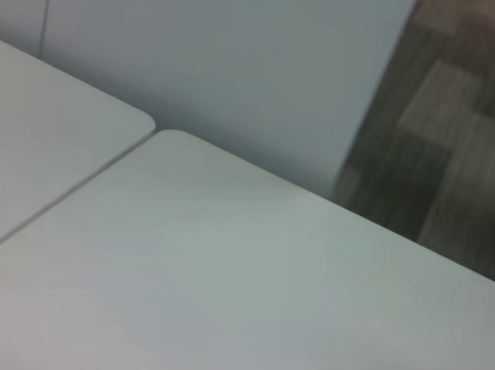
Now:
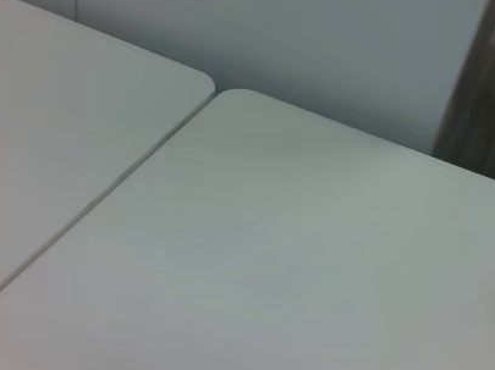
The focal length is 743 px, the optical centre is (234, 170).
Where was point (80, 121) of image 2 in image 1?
[38, 140]
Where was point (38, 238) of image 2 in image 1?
[0, 228]
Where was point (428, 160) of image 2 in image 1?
[322, 202]
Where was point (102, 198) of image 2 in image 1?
[54, 203]
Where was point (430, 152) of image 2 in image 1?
[328, 197]
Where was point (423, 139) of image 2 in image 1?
[323, 186]
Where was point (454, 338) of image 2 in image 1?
[327, 335]
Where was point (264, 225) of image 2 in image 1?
[187, 237]
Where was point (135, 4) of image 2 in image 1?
[92, 49]
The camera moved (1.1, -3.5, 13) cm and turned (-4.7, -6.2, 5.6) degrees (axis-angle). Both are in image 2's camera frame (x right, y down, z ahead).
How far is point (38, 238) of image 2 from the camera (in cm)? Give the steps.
Same point in image 1: (0, 228)
Lens distortion: small
With the camera's turn undone = (0, 228) rotated by (4.7, 6.2, -5.6) degrees = (90, 184)
Disparity in y = 184 - 238 = -54 px
Pixels from centre = 184 - 170 = 14 px
Depth = (focal length × move down - pixels from centre × move ahead) / disparity = (743 × (-3.5) - 14 × 13) / (-54) = (-2600.5 - 182) / (-54) = -2782.5 / (-54) = 51.5 cm
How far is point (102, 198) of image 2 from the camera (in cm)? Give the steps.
Same point in image 1: (54, 203)
Lens distortion: small
With the camera's turn undone = (54, 203) rotated by (4.7, 6.2, -5.6) degrees = (138, 155)
Disparity in y = 155 - 198 = -43 px
Pixels from centre = 155 - 170 = -15 px
Depth = (focal length × move down - pixels from centre × move ahead) / disparity = (743 × (-3.5) - (-15) × 13) / (-43) = (-2600.5 - (-195)) / (-43) = -2405.5 / (-43) = 55.9 cm
